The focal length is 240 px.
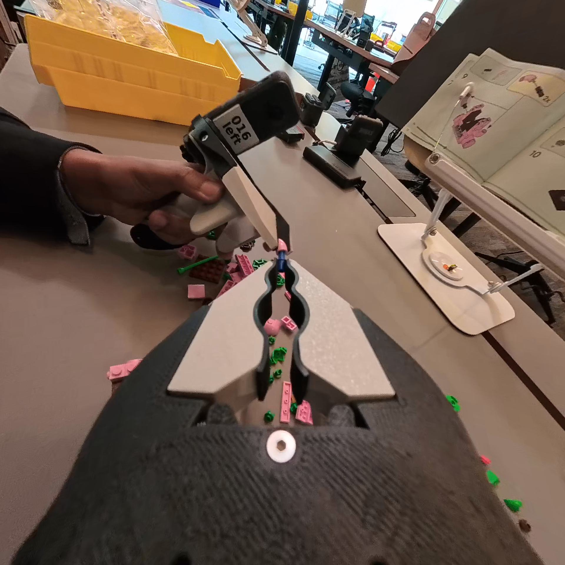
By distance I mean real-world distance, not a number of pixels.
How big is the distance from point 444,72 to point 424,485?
44.5 centimetres

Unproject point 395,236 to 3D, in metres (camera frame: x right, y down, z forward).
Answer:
(0.205, -0.083, 0.429)

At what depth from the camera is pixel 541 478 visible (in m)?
0.233

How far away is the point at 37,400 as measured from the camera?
161 mm

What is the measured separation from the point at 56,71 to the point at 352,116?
3.223 meters

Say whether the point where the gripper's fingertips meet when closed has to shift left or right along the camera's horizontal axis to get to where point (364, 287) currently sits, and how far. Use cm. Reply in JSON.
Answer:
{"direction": "right", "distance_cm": 11.3}

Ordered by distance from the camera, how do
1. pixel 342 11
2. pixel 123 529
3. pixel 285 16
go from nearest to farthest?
pixel 123 529, pixel 342 11, pixel 285 16

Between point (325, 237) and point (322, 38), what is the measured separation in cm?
318.0

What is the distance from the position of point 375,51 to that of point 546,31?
9.492ft

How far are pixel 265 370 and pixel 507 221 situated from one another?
0.323 m

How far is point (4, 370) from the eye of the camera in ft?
0.543

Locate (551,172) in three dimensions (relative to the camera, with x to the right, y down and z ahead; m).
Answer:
(0.269, -0.111, 0.237)

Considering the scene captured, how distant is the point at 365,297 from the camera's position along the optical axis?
31.6 centimetres

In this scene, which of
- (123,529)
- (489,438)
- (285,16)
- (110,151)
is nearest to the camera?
(123,529)

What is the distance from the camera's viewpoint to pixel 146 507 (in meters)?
0.042

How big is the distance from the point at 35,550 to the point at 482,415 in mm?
353

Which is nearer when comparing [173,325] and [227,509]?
[227,509]

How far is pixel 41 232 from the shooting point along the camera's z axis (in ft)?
0.779

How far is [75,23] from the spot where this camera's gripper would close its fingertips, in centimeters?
56.7

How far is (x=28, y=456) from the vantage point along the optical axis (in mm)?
145

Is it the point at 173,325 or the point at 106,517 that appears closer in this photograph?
the point at 106,517

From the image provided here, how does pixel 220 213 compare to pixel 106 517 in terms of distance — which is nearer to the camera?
pixel 106 517

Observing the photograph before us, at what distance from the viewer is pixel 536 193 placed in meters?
0.243

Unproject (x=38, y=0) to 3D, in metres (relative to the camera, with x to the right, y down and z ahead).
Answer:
(-0.372, -0.430, 0.361)

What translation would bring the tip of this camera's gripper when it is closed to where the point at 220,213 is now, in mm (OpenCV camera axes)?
(-46, -36, 23)

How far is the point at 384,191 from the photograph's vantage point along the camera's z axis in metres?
0.545

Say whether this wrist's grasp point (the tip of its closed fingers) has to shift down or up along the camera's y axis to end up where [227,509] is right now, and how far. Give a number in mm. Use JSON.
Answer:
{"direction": "down", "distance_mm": 54}
